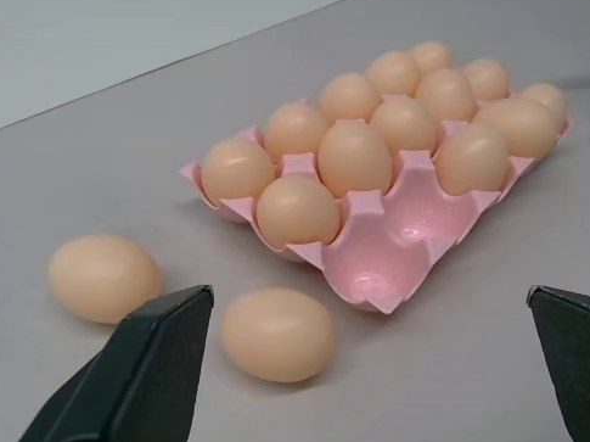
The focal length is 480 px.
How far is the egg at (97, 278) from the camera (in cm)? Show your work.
Real span ≈ 3.8 cm
Endpoints: (61, 303), (141, 250)
Span in the image = √((141 - 61)² + (303 - 250)²) = 96 px
Distance from the camera = focal length · real span / span in the image = 480 · 3.8 / 96 = 19.0 cm
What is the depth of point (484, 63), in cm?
32.3
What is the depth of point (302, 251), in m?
0.211
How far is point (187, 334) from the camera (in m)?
0.085
